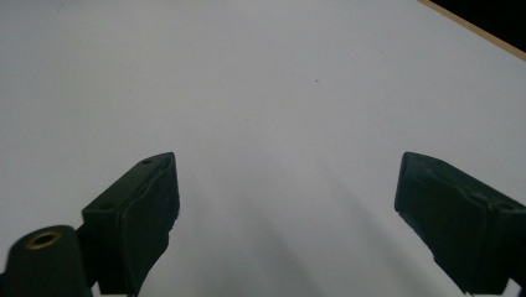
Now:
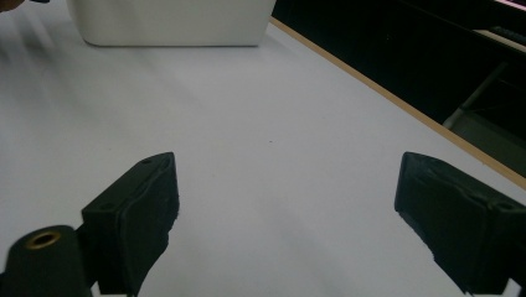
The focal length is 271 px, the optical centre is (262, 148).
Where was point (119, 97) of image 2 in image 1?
[142, 34]
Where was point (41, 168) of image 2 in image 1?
[58, 113]
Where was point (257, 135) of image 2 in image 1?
[301, 74]
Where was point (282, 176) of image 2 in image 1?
[332, 122]
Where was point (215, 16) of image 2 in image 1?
out of view
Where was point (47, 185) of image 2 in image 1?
[64, 130]
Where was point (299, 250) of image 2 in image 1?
[354, 211]
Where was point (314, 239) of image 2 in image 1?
[373, 198]
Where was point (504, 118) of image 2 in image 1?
out of view
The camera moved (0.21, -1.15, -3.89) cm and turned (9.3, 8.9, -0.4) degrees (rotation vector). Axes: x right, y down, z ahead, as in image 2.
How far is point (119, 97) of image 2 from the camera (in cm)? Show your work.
In image 1: (142, 34)
Lens distortion: small
Corrected for the turn = (142, 34) rotated by (-9.3, -8.9, 0.4) degrees = (97, 75)
Disparity in x = 97 - 119 = -22 px
Pixels from centre = 97 - 262 = -165 px
Depth = (focal length * move right - pixels from centre * move ahead) / disparity = (271 * 0.21 - (-165) * (-3.89)) / (-22) = (56.91 - 641.85) / (-22) = -584.94 / (-22) = 26.6 cm
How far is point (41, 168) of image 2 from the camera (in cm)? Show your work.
In image 1: (58, 113)
Lens distortion: small
Corrected for the turn = (58, 113) rotated by (-9.3, -8.9, 0.4) degrees = (-15, 154)
Disparity in x = -15 - 41 = -56 px
Pixels from centre = -15 - 262 = -277 px
Depth = (focal length * move right - pixels from centre * move ahead) / disparity = (271 * 0.21 - (-277) * (-3.89)) / (-56) = (56.91 - 1077.53) / (-56) = -1020.62 / (-56) = 18.2 cm
